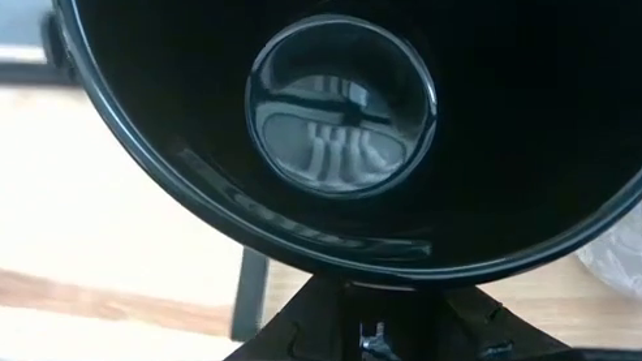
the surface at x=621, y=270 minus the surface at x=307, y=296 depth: 89 mm
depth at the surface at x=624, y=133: 98 mm
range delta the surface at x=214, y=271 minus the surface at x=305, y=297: 304 mm
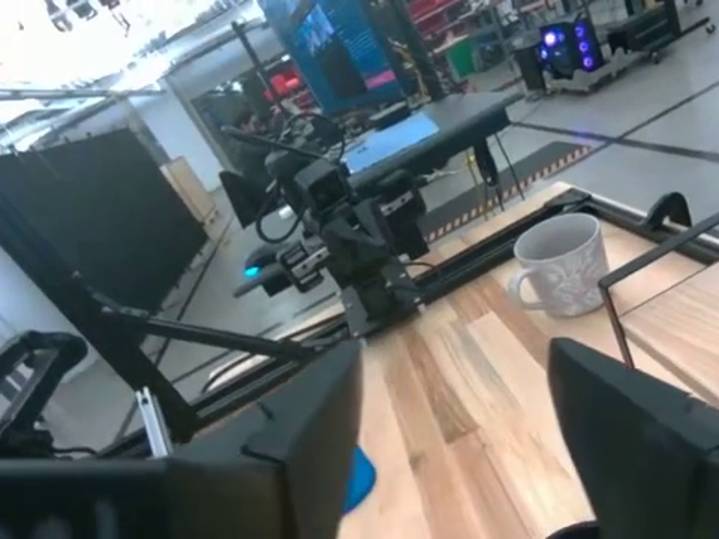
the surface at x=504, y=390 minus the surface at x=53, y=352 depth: -422 mm
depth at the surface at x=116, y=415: 3348 mm
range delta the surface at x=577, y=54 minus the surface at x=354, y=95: 3059 mm
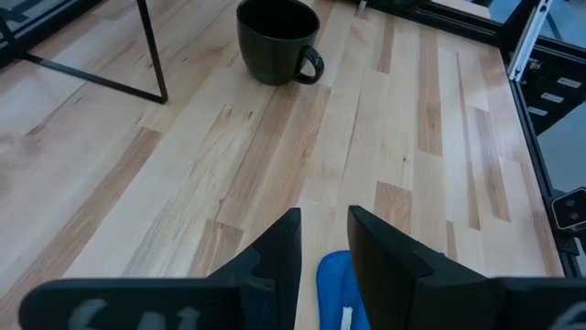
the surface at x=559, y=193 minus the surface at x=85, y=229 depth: 126 mm
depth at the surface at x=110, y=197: 301 mm
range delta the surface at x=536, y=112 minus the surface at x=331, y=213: 374 mm
